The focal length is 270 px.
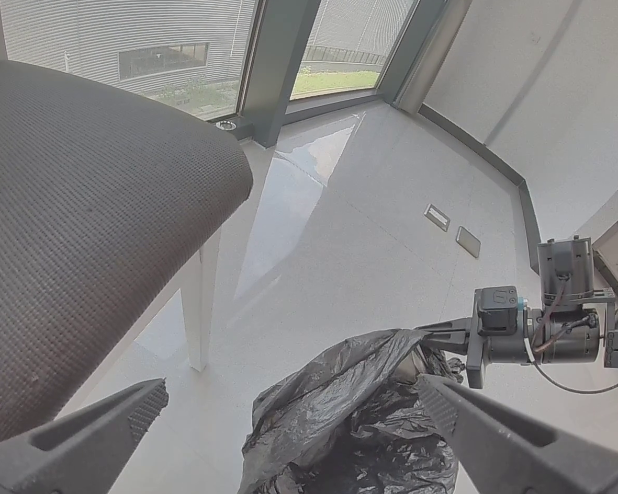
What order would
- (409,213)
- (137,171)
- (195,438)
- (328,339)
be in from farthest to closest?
1. (409,213)
2. (328,339)
3. (195,438)
4. (137,171)

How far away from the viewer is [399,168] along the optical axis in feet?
4.006

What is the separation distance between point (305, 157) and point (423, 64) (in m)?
1.451

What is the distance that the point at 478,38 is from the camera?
60.02 inches

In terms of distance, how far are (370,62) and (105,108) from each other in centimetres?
189.0

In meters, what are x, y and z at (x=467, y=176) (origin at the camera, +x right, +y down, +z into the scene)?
(0.973, -0.429, 1.517)

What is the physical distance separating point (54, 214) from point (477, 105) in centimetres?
248.8

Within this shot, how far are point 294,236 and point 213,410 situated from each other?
1.537 ft

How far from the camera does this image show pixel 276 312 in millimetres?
573

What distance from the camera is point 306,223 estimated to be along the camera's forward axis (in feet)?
2.555

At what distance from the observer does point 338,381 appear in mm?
254

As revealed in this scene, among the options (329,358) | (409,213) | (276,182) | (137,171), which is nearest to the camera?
(137,171)

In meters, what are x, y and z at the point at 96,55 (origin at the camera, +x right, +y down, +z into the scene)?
(-0.456, -0.429, 0.406)

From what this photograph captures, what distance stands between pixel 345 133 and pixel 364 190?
1.462 ft

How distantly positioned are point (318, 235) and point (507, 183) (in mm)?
1908

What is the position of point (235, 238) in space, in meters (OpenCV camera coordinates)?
(-0.183, -0.022, 0.660)

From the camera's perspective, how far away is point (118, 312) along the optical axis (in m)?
0.078

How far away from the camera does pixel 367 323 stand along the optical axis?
0.634m

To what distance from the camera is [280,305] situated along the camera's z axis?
1.931 feet

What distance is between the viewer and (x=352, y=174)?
40.87 inches

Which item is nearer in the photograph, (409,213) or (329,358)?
(329,358)

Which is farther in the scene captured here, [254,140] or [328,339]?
[254,140]

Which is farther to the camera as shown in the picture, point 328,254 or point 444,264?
point 444,264
